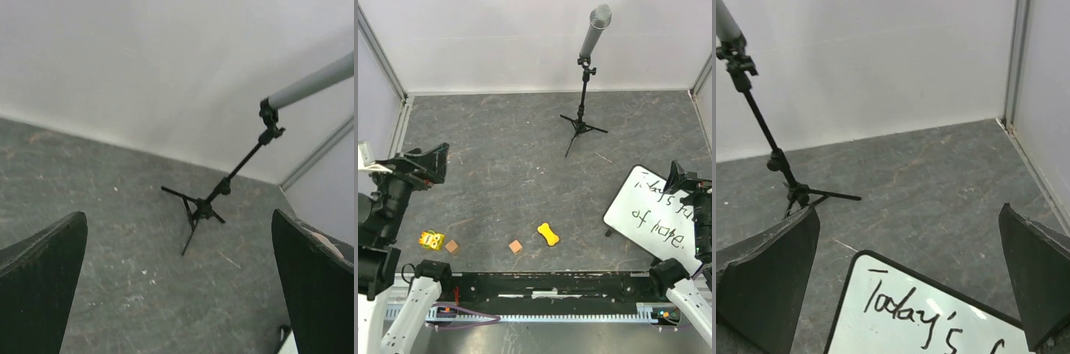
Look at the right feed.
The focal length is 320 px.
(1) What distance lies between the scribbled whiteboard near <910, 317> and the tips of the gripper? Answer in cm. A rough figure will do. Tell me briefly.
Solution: The scribbled whiteboard near <910, 317> lies roughly 21 cm from the fingertips.
